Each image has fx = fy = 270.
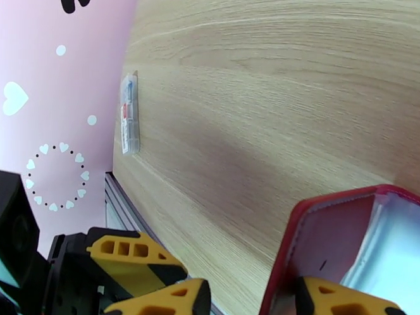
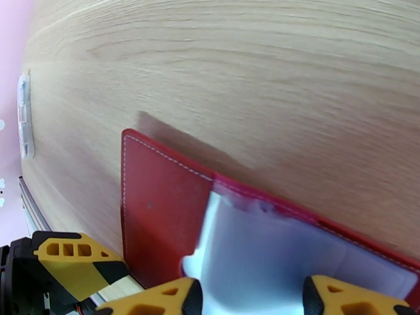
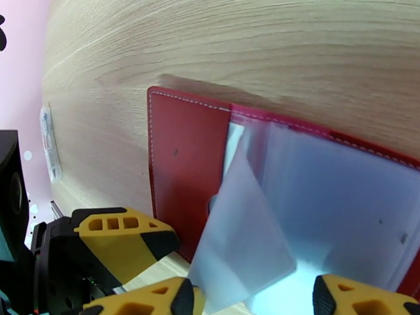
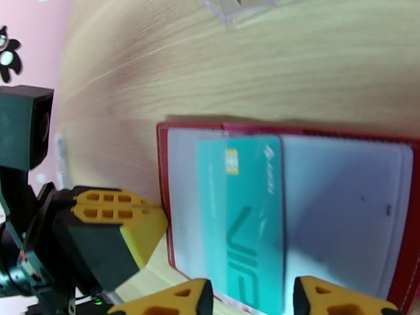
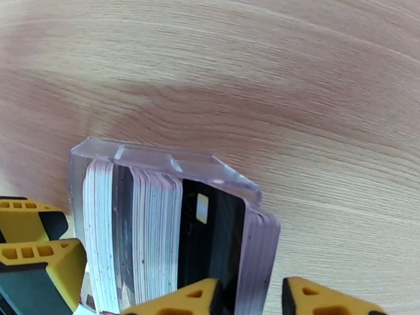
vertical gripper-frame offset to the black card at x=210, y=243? 0.4 in up.
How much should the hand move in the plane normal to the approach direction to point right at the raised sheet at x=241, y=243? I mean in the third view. 0.2 in left, 0.3 in up.
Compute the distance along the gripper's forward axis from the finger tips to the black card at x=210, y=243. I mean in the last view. 0.6 in.
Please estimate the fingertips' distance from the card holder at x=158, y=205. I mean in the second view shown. 2.4 in.
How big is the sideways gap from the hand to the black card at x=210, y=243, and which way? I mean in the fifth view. 0.7 in left.
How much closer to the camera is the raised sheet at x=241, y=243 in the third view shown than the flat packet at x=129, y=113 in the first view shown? 10.6 in.
